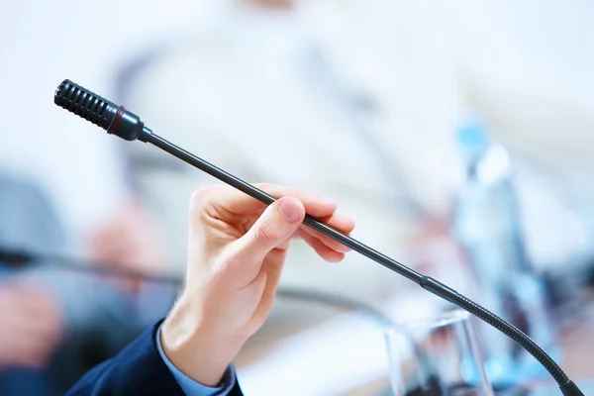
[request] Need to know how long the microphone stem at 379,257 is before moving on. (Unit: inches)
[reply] 13.1 inches
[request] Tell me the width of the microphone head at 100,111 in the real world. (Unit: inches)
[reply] 0.7 inches
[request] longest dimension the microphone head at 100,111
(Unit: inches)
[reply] 2.6 inches
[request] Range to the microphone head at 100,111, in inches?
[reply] 21.9 inches
